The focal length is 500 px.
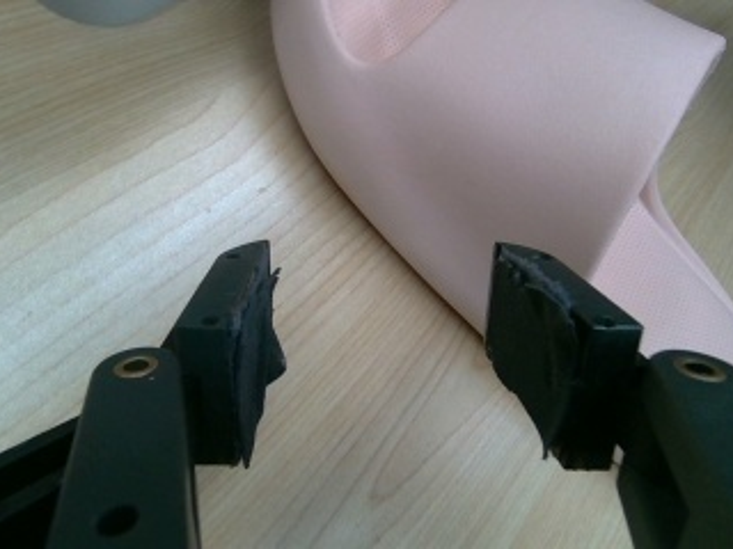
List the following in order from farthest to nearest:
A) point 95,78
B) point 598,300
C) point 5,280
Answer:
point 95,78 → point 5,280 → point 598,300

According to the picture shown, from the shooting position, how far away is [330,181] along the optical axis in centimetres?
17.6

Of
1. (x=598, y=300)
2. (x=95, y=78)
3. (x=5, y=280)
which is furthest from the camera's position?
(x=95, y=78)

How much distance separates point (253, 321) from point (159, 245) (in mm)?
73

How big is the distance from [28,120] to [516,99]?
139 mm

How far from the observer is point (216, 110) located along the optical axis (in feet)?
0.537

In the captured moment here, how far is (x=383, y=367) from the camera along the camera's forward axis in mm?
164

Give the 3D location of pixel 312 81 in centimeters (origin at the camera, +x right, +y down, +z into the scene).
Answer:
(-1.7, -6.1, 15.6)

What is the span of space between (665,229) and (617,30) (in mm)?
91

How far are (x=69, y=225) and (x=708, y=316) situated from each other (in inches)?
8.91

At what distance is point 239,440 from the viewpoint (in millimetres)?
76

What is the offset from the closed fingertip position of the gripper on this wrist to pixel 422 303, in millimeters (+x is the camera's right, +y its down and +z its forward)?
(17, 8, 66)

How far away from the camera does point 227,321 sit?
2.90 inches

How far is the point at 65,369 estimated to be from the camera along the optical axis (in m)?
0.123

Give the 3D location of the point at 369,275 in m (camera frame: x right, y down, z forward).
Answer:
(0.001, 0.000, 0.171)

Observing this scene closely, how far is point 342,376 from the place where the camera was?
0.156 m

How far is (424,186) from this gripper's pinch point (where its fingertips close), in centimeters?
5.2

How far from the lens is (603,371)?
7.5cm

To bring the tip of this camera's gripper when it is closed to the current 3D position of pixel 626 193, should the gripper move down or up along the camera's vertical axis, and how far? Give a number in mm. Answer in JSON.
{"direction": "up", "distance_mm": 23}

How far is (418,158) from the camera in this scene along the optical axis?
0.150m

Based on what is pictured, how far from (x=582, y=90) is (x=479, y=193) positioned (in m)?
0.038

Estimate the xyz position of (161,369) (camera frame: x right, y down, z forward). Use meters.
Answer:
(-0.029, 0.014, 0.069)

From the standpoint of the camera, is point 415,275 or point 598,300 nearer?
point 598,300

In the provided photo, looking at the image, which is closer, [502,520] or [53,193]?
[53,193]

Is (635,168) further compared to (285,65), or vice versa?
(285,65)

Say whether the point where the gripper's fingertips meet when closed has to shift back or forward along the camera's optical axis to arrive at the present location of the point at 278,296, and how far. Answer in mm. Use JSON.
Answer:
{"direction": "forward", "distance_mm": 43}
